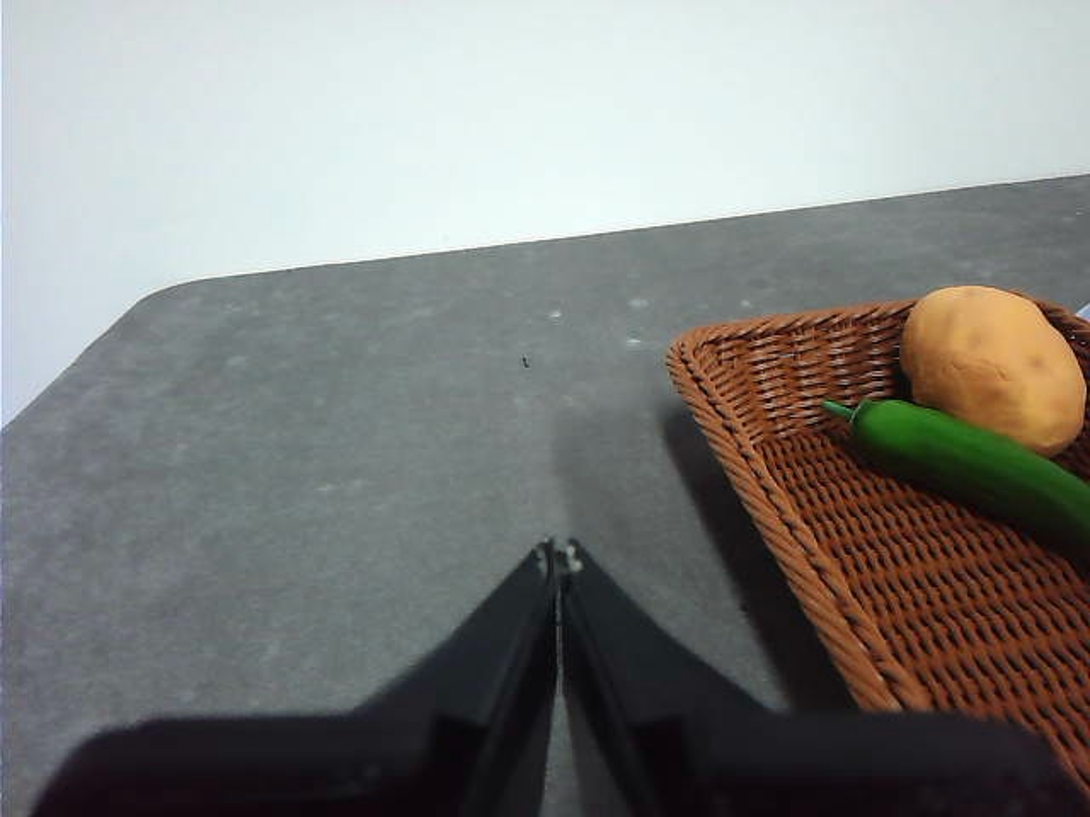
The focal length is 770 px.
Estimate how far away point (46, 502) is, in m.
0.423
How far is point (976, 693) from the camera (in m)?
0.250
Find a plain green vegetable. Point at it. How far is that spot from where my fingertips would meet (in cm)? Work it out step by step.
Where the fingertips would meet: pixel (564, 595), depth ≈ 12.3 cm
Plain green vegetable: pixel (925, 446), depth ≈ 33.1 cm
Forward = object depth - fingertip depth = 33.1 - 12.3 = 20.8 cm
Right of the fingertips ≈ 15.6 cm
Down from the fingertips ≈ -1.4 cm
Total distance = sqrt(forward^2 + right^2 + down^2) = sqrt(20.8^2 + 15.6^2 + (-1.4)^2) = 26.0 cm
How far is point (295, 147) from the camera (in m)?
0.710
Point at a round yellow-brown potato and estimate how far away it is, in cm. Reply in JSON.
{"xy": [985, 361], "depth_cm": 33.2}
